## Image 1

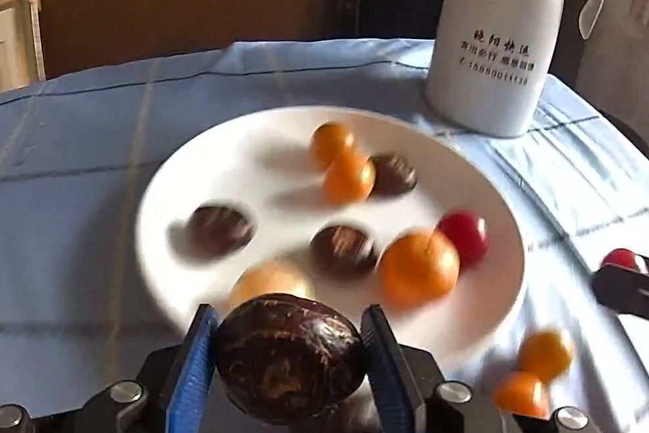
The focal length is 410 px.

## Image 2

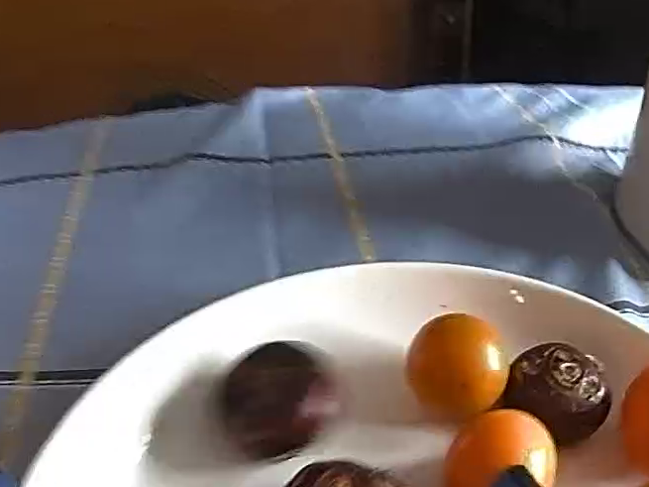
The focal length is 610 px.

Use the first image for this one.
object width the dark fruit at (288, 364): 0.04m
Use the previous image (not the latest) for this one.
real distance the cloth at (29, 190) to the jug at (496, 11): 0.47m
